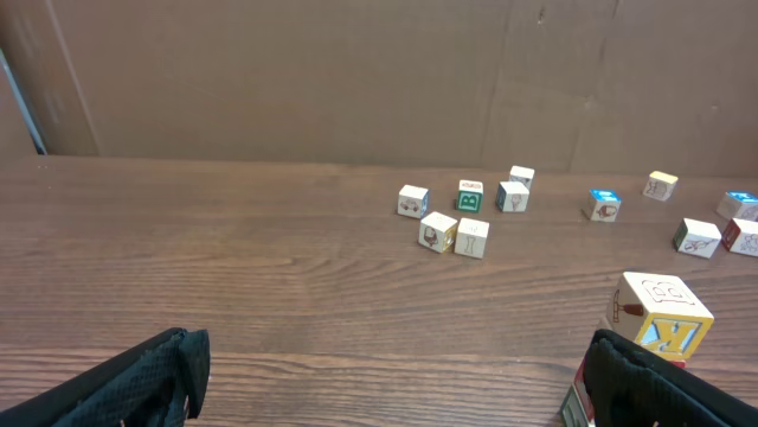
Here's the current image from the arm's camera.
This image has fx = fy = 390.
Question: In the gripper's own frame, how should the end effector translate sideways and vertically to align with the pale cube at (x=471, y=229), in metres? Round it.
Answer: 0.10 metres to the right and 0.12 metres down

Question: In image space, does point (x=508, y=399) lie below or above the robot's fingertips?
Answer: below

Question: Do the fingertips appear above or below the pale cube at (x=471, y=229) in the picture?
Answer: below

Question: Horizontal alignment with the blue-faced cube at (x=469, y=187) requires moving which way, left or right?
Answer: right

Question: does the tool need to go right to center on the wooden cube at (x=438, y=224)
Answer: yes

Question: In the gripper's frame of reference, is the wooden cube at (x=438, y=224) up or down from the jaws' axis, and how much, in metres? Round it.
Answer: 0.12 metres down

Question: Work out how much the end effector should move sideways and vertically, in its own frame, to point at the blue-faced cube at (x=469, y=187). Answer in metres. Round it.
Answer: 0.11 metres to the right and 0.11 metres down

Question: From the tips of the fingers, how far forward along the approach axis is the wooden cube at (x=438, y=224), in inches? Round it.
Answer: 12 inches

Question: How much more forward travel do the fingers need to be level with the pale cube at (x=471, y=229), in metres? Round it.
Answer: 0.29 metres

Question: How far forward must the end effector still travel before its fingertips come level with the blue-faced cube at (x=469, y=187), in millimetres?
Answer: 383 millimetres

